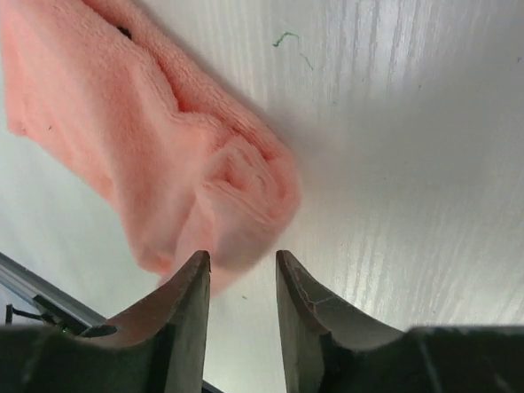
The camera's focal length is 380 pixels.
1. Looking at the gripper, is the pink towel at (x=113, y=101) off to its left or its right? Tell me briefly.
Left for the pink towel.
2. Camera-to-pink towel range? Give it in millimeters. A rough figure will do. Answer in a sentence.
The camera is 180 millimeters from the pink towel.
